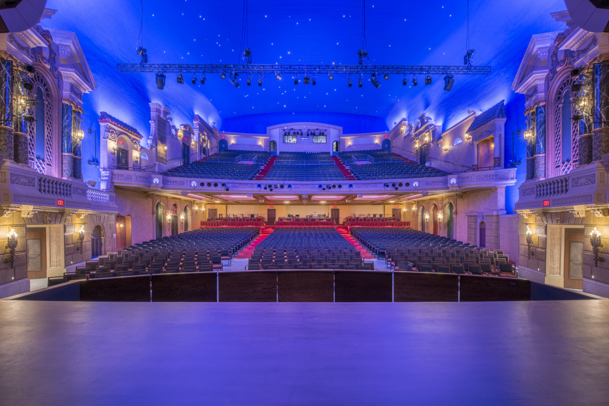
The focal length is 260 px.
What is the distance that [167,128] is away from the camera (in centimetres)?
2086

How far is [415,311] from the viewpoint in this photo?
292cm

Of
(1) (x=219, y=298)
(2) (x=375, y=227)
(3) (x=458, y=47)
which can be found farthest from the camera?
(2) (x=375, y=227)

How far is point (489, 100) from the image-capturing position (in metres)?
14.8

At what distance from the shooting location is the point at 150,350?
2.09 m

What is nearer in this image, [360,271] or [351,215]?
[360,271]

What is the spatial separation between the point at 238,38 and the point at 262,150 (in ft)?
60.3

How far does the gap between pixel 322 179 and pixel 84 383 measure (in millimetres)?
19830

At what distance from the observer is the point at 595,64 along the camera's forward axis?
6961 millimetres

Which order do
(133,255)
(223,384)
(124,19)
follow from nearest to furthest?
(223,384) → (133,255) → (124,19)

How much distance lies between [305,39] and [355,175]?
10.9 meters

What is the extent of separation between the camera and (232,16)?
15.6 meters

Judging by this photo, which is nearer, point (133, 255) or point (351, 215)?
point (133, 255)

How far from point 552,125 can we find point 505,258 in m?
4.95

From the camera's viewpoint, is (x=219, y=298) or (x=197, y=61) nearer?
(x=219, y=298)

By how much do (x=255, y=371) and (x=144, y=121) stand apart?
20714 millimetres

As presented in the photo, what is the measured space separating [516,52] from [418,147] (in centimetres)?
1203

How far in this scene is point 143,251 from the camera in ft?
33.0

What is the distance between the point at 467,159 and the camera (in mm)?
16453

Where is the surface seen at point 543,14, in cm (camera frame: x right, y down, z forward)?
(996, -785, 1087)

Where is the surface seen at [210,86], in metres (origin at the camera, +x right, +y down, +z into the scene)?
(-8.38, -10.35, 23.23)

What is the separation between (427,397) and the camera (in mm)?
1578

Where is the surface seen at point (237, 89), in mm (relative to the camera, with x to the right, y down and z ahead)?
(-6490, -11023, 25250)
